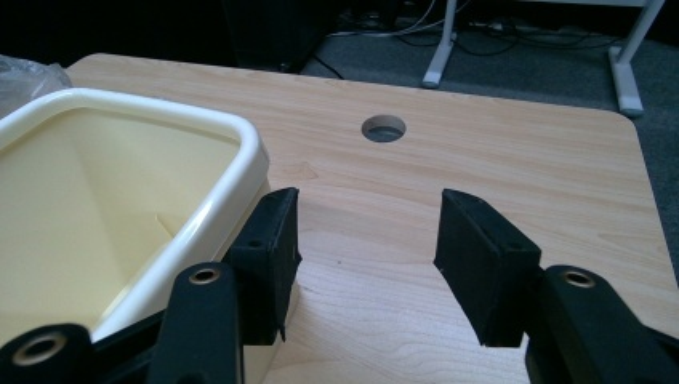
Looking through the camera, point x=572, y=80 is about 149.4 centimeters away.
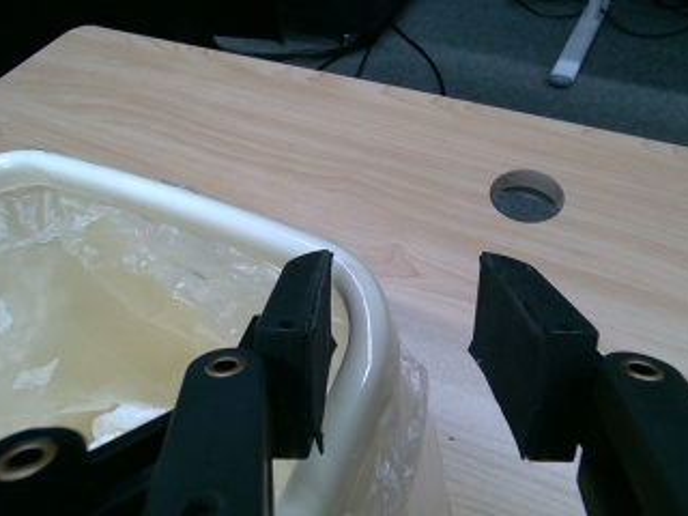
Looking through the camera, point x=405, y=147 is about 36.5 centimeters away.
